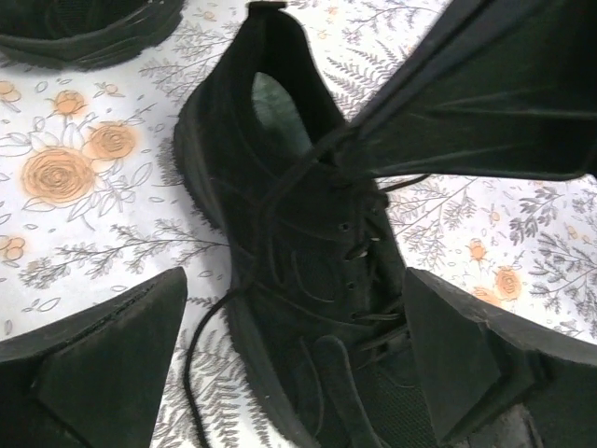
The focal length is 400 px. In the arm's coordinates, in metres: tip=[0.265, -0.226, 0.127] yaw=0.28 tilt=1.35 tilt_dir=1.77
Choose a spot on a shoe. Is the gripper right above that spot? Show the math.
Shoe: pixel (83, 35)
Going straight down, the gripper lands at: (237, 329)
Offset right in the image: about -0.118 m
Offset up in the image: about 0.176 m
Image right, in the arm's axes = (cos(yaw), sin(yaw)) = (cos(0.28), sin(0.28)) = (0.961, 0.276)
Image up, in the arm's axes = (-sin(yaw), cos(yaw)) = (-0.276, 0.961)
Move = offset right * image right + offset up * image up = -0.118 * (0.961, 0.276) + 0.176 * (-0.276, 0.961) = (-0.162, 0.137) m
Target = tip + move = (0.265, -0.226) + (-0.162, 0.137) = (0.103, -0.089) m
Length of the move = sqrt((-0.162)^2 + 0.137^2) = 0.212 m
Lined up (within 0.02 m)? 0.212 >= 0.02, so no
